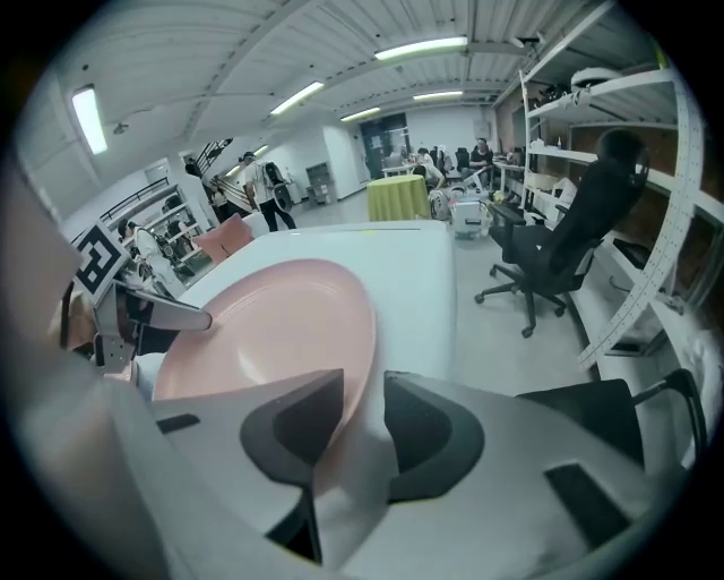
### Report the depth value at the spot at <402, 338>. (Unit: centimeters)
14.2

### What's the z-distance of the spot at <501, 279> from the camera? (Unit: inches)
47.3

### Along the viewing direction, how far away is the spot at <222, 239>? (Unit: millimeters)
1609

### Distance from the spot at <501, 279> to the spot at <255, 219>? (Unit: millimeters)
4229

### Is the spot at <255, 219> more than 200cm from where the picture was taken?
yes

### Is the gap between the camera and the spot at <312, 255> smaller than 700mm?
yes

